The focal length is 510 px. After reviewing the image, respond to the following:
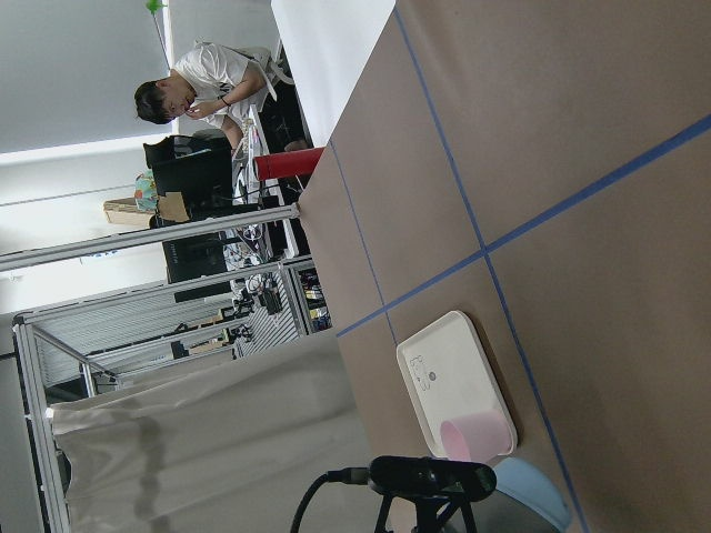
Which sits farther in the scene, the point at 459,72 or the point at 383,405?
the point at 383,405

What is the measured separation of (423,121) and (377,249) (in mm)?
333

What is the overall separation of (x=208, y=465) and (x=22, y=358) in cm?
72.8

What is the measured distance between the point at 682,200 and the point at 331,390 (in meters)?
1.667

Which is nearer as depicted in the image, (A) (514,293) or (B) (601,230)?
(B) (601,230)

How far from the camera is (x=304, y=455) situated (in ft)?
6.160

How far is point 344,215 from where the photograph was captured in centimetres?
117.3

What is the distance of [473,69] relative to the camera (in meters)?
0.641

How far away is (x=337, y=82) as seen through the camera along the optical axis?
1.296 m

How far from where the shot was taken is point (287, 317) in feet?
7.088

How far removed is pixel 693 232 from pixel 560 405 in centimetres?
28.7

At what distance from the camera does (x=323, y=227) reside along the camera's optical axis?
132.8cm

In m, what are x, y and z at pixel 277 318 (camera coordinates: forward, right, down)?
(2.337, -0.363, 0.242)

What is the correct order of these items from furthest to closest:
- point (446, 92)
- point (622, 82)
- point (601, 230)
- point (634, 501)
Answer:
1. point (446, 92)
2. point (634, 501)
3. point (601, 230)
4. point (622, 82)

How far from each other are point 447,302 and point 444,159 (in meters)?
0.231

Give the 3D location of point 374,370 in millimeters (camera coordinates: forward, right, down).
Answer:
(1208, 42, 248)

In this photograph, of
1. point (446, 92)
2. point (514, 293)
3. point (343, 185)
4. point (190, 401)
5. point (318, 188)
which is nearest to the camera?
point (514, 293)

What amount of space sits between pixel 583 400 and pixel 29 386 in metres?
1.779

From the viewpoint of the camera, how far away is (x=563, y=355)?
605mm

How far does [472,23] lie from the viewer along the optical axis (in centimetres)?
62.5

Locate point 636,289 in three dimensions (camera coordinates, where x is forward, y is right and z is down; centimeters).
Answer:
(49.3, 26.8, 2.3)

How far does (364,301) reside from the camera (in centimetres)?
117.2

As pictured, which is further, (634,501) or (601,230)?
(634,501)
